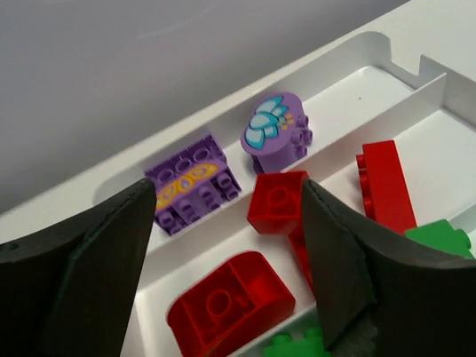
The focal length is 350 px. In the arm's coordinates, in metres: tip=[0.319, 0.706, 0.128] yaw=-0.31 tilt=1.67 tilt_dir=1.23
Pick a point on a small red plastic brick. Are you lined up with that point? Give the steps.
Small red plastic brick: at (242, 298)
Where the gripper would land, going straight down: (263, 252)
Error right in the image ≈ -0.010 m
Error up in the image ≈ -0.026 m
Image right, in the arm's axes = (cos(yaw), sin(yaw)) = (cos(-0.31), sin(-0.31)) = (0.952, -0.305)
Image up, in the arm's axes = (-sin(yaw), cos(yaw)) = (0.305, 0.952)
Move = error right * image right + error up * image up = -0.010 * (0.952, -0.305) + (-0.026) * (0.305, 0.952) = (-0.017, -0.022) m
New position = tip + move = (0.319, 0.706) + (-0.017, -0.022) = (0.302, 0.684) m
Length of the move = sqrt((-0.017)^2 + (-0.022)^2) = 0.028 m
Lined up (within 0.02 m)? 0.028 >= 0.02, so no
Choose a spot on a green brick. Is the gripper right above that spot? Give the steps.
Green brick: at (440, 236)
Where the gripper would land, going straight down: (263, 252)
Error right in the image ≈ 0.082 m
Error up in the image ≈ -0.017 m (as if seen from straight overhead; perspective puts the point's pixel above the landing spot)
Image right, in the arm's axes = (cos(yaw), sin(yaw)) = (cos(-0.31), sin(-0.31)) = (0.952, -0.305)
Image up, in the arm's axes = (-sin(yaw), cos(yaw)) = (0.305, 0.952)
Move = error right * image right + error up * image up = 0.082 * (0.952, -0.305) + (-0.017) * (0.305, 0.952) = (0.073, -0.041) m
New position = tip + move = (0.319, 0.706) + (0.073, -0.041) = (0.392, 0.665) m
Length of the move = sqrt(0.073^2 + (-0.041)^2) = 0.084 m
Lined up (within 0.02 m)? 0.084 >= 0.02, so no
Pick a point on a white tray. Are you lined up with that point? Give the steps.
White tray: at (459, 135)
Where the gripper would land, going straight down: (263, 252)
Error right in the image ≈ 0.132 m
Error up in the image ≈ 0.078 m
Image right, in the arm's axes = (cos(yaw), sin(yaw)) = (cos(-0.31), sin(-0.31)) = (0.952, -0.305)
Image up, in the arm's axes = (-sin(yaw), cos(yaw)) = (0.305, 0.952)
Move = error right * image right + error up * image up = 0.132 * (0.952, -0.305) + 0.078 * (0.305, 0.952) = (0.149, 0.034) m
New position = tip + move = (0.319, 0.706) + (0.149, 0.034) = (0.468, 0.740) m
Length of the move = sqrt(0.149^2 + 0.034^2) = 0.153 m
Lined up (within 0.02 m)? 0.153 >= 0.02, so no
